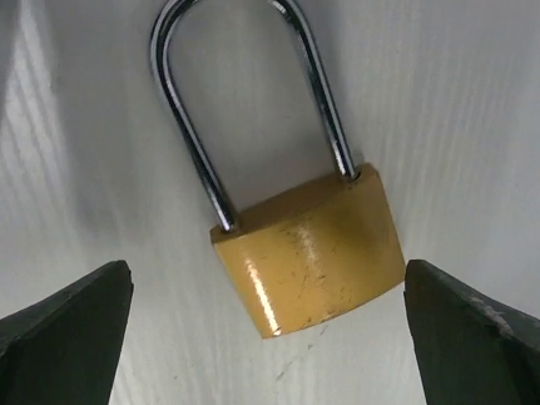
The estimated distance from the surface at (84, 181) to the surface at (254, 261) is 5.7 cm.
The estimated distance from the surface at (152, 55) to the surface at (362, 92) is 6.3 cm.
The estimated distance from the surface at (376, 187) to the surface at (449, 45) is 4.8 cm.
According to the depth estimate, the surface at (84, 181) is 14.6 cm from the camera.
